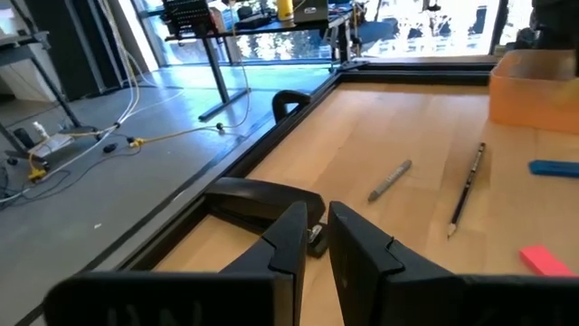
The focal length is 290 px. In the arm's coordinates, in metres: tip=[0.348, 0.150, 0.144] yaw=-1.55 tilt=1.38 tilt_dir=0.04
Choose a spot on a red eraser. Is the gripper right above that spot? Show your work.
Red eraser: pixel (539, 261)
Where the gripper would land: below the picture
Gap right in the picture ~ 0.172 m
Gap up in the picture ~ 0.076 m
Picture right, in the arm's axes = (cos(yaw), sin(yaw)) = (cos(-1.55), sin(-1.55)) = (0.021, -1.000)
Picture up, in the arm's axes = (-sin(yaw), cos(yaw)) = (1.000, 0.021)
Move = gap right * picture right + gap up * picture up = 0.172 * (0.021, -1.000) + 0.076 * (1.000, 0.021) = (0.080, -0.170) m
Goal = tip + move = (0.348, 0.150) + (0.080, -0.170) = (0.428, -0.020) m
Distance to move = sqrt(0.080**2 + (-0.170)**2) = 0.188 m
Lined up (within 0.02 m)? 0.188 >= 0.02, so no
